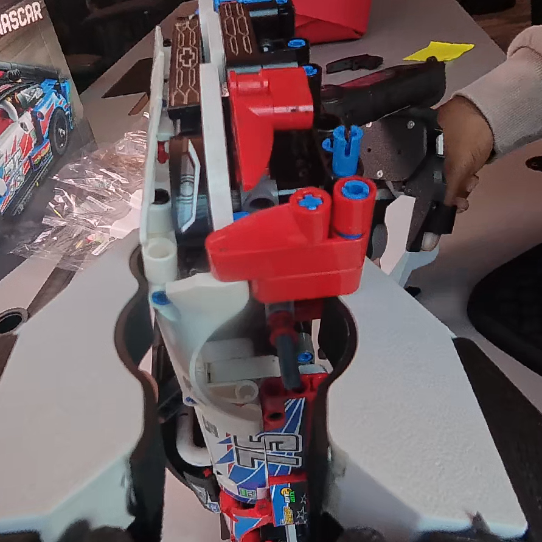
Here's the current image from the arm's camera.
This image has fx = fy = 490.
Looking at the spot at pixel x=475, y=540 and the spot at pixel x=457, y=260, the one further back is the spot at pixel x=457, y=260.
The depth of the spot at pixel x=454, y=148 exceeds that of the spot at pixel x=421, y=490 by 310mm.
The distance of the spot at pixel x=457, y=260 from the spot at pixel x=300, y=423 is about 360mm.
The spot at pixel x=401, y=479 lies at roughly 69mm from the camera.
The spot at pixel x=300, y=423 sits 146mm from the camera.
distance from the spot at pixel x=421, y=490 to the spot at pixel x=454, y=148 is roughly 352mm
